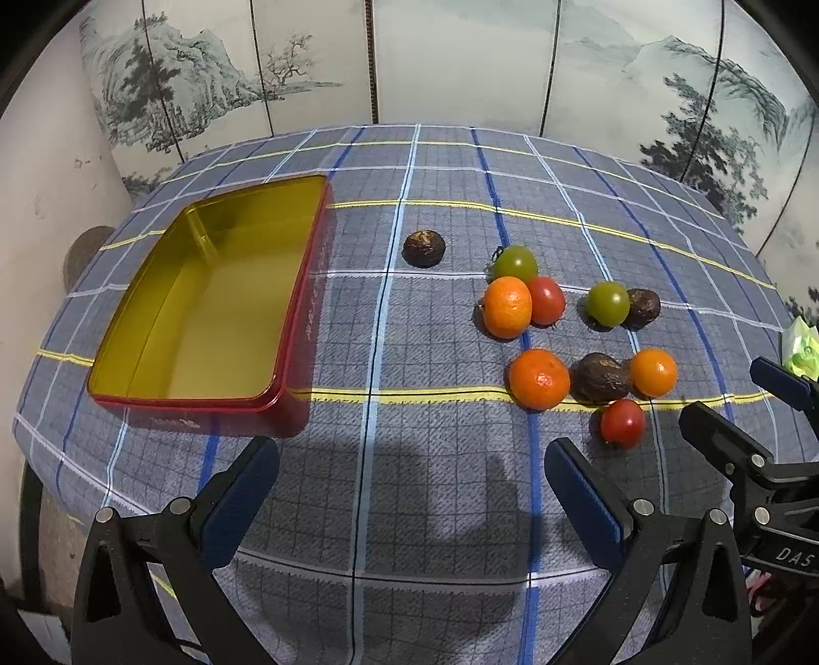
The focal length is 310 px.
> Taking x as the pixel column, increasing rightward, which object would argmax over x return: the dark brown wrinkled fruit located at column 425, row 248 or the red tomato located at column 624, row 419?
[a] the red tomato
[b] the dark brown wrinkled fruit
a
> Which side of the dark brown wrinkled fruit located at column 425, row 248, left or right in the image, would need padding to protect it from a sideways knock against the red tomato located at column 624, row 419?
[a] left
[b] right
b
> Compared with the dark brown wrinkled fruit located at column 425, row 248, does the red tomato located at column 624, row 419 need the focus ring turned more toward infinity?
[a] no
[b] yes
a
